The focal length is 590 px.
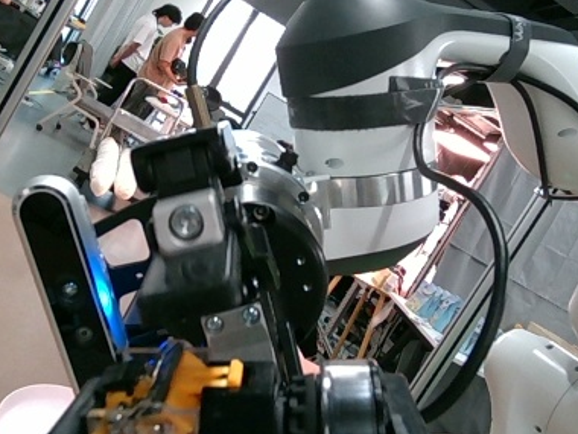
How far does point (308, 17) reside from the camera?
38.5 cm

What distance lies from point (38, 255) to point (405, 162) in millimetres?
256

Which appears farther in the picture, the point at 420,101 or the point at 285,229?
the point at 420,101

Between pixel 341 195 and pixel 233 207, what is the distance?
18.4 centimetres

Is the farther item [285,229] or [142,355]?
[285,229]

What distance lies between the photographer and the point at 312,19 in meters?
0.383

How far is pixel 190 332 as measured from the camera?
7.43 inches

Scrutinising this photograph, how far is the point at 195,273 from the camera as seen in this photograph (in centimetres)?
18.6

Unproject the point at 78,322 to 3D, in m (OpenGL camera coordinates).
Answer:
(-0.073, -0.036, -0.205)

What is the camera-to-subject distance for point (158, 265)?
0.194 metres

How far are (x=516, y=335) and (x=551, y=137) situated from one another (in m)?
0.468

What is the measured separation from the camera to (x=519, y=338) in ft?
2.847

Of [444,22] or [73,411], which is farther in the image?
[444,22]

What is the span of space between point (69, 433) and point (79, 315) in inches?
3.10

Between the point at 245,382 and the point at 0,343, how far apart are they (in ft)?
2.734

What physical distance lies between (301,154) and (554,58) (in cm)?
22.2

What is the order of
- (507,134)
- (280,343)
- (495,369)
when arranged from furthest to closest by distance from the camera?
(495,369) → (507,134) → (280,343)

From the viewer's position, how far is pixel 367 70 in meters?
0.371

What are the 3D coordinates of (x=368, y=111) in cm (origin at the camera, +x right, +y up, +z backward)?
(5.1, 6.8, -37.7)

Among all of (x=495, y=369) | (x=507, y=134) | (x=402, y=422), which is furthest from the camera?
(x=495, y=369)

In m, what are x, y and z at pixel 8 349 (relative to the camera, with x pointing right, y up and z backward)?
(-0.398, -0.187, -0.843)

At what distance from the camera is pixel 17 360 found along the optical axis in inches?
32.88

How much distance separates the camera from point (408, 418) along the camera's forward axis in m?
0.135
